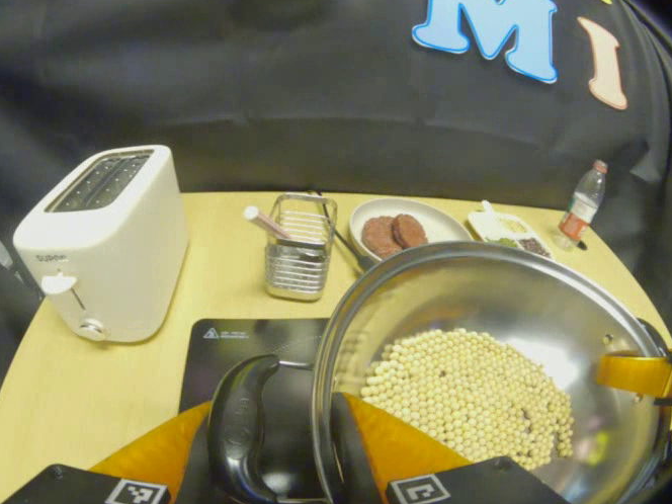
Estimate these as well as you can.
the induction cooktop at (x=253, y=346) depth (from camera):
29.3 centimeters
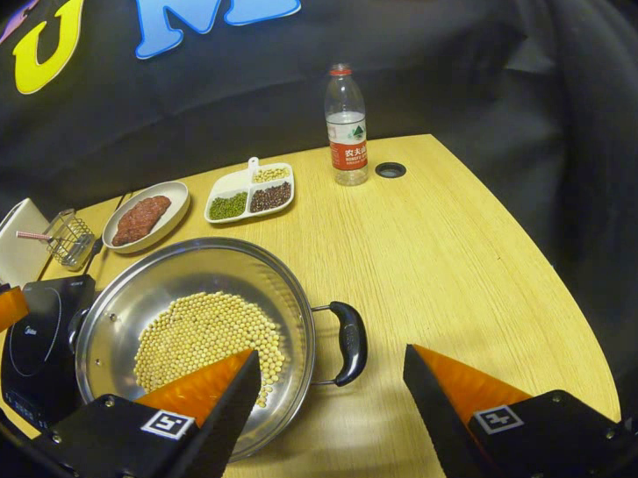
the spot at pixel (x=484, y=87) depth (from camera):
46.1 centimeters
